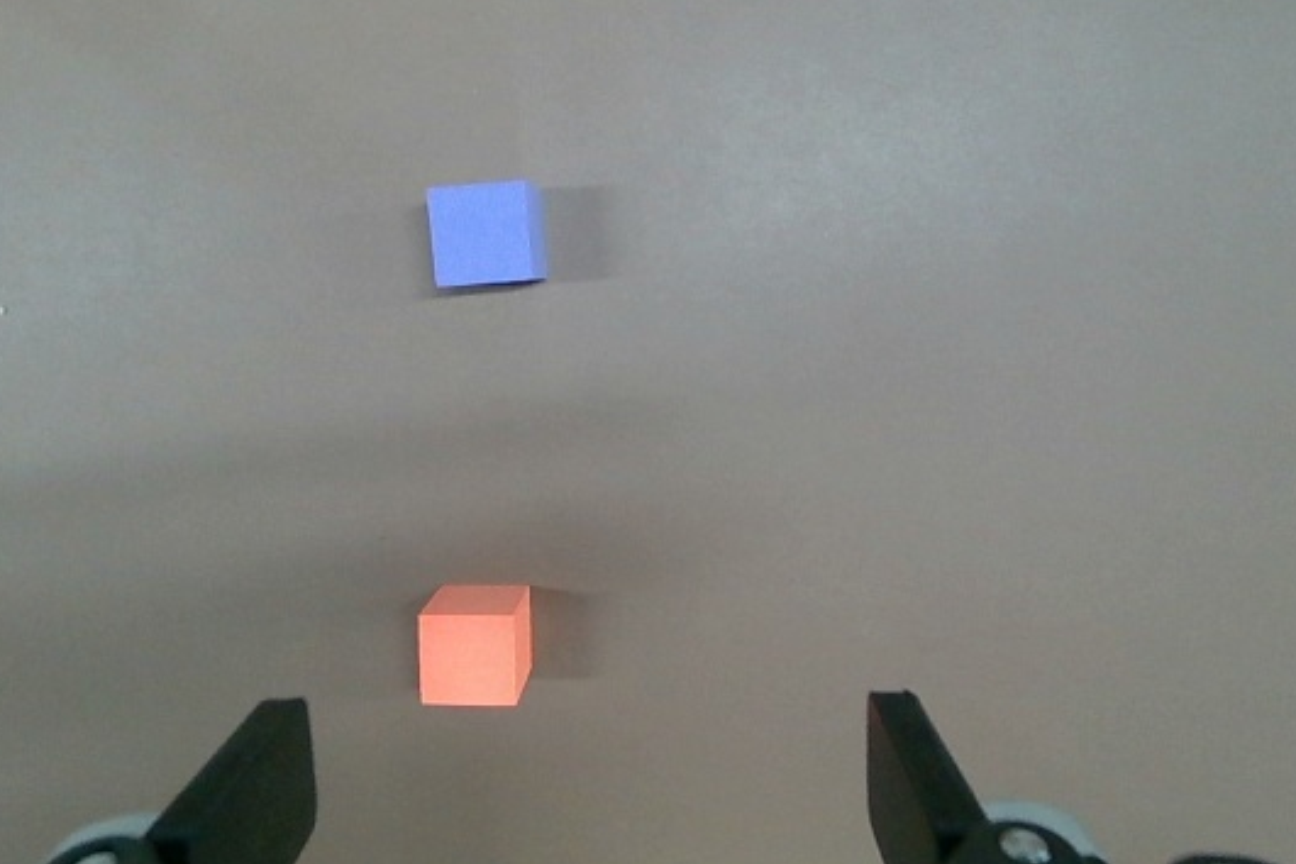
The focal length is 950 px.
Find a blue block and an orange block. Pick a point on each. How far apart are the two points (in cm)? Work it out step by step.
Blue block: pixel (486, 228), depth ~ 56.3 cm
Orange block: pixel (477, 626), depth ~ 59.5 cm
Difference in the image plane ~ 24.6 cm
Depth difference = 59.5 - 56.3 = 3.2 cm
Total distance = sqrt(difference in the image plane**2 + depth difference**2) = sqrt(24.6**2 + 3.2**2) = 24.8 cm
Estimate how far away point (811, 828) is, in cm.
66.5
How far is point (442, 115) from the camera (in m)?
0.616
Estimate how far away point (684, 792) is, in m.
0.666
